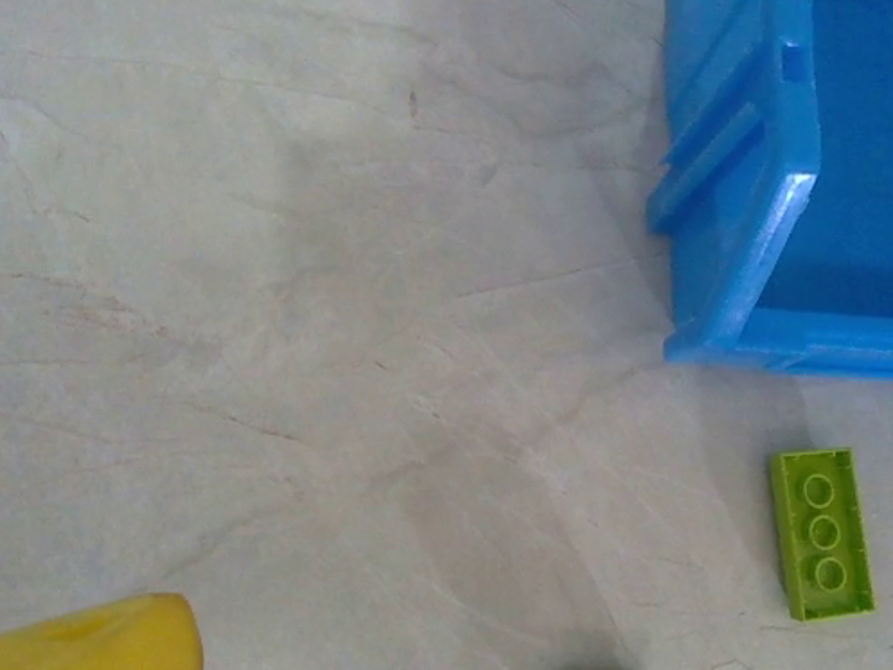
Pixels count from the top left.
The real width of the green lego @ <813, 484> is roughly 1.3 inches.
The true length of the green lego @ <813, 484>, not its pixel size, is 2.5 inches.
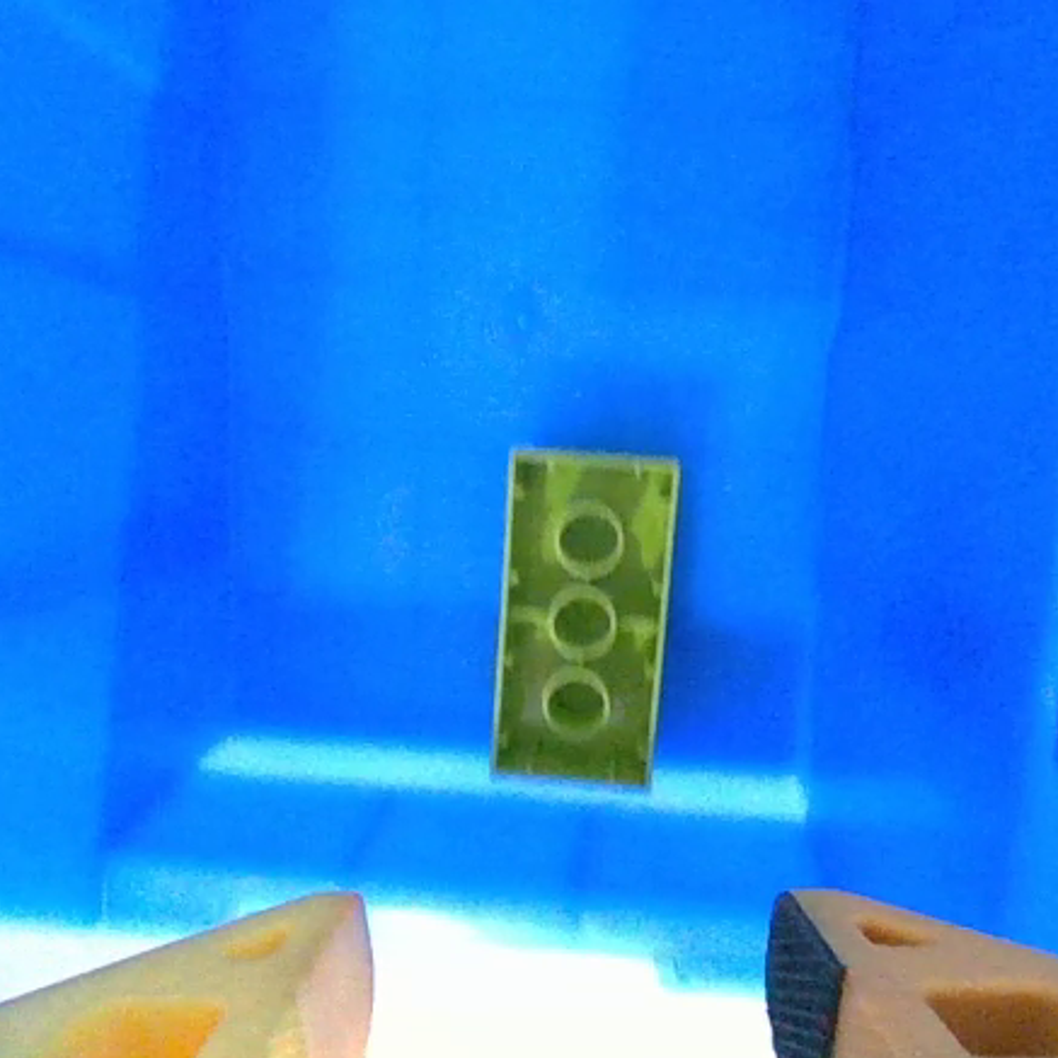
The real width of the lime-green brick @ <591, 519> is roughly 1.2 inches.
The true length of the lime-green brick @ <591, 519>, not its pixel size, is 2.5 inches.
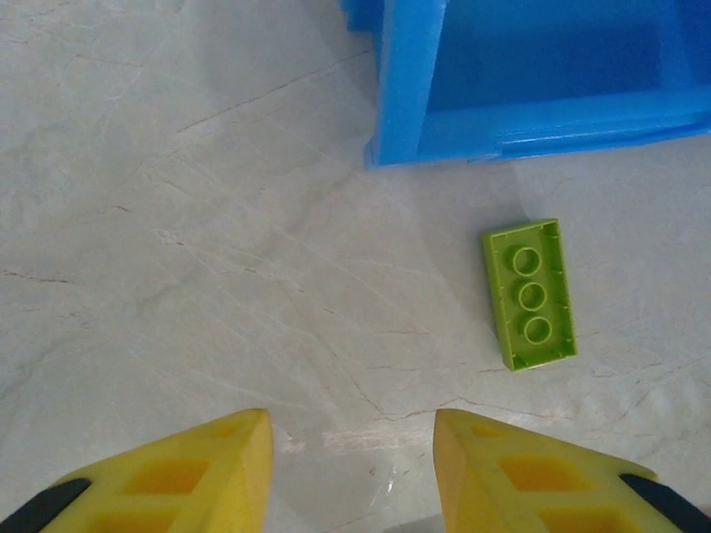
The real width of the green brick @ <524, 254> is roughly 1.3 inches.
The true length of the green brick @ <524, 254>, not its pixel size, is 2.5 inches.
